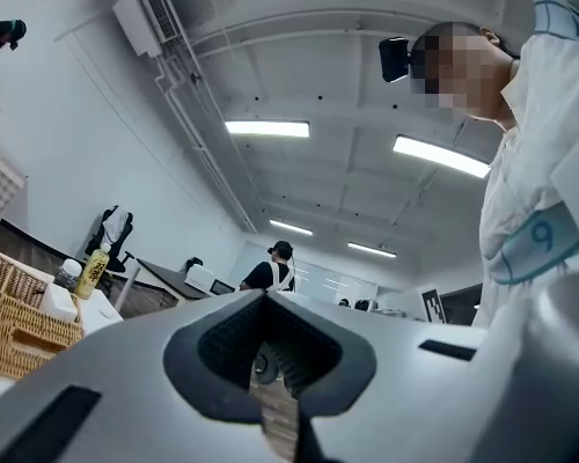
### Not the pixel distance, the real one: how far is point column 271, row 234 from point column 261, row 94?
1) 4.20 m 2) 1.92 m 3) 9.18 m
1)

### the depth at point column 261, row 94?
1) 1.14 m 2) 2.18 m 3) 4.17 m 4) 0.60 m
2)

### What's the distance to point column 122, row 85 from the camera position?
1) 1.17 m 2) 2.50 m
1)

